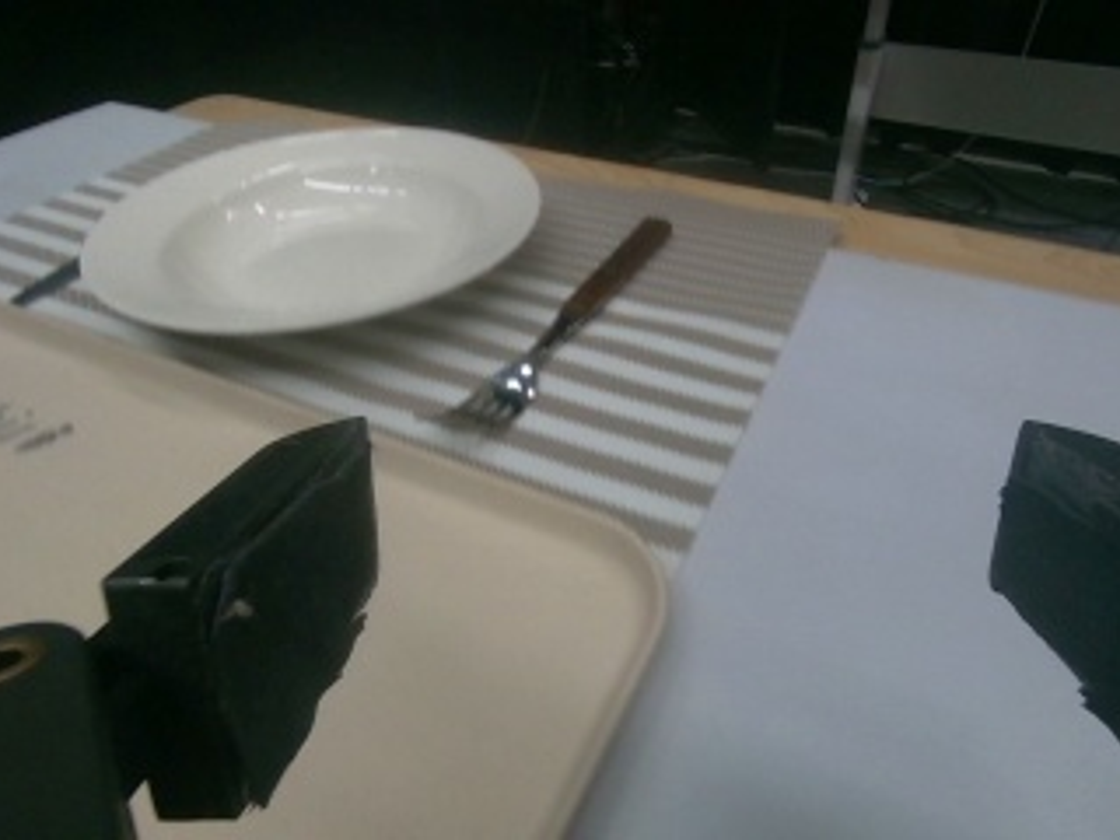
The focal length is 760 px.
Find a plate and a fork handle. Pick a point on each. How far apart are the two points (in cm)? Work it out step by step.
Plate: pixel (306, 232), depth ≈ 41.3 cm
Fork handle: pixel (649, 236), depth ≈ 40.1 cm
Offset across the image ≈ 18.6 cm
Depth offset = 41.3 - 40.1 = 1.2 cm
Straight-line distance = √(offset across the image² + depth offset²) = √(18.6² + 1.2²) = 18.6 cm
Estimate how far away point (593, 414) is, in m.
0.305
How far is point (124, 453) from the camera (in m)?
0.288
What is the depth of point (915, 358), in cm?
33.0
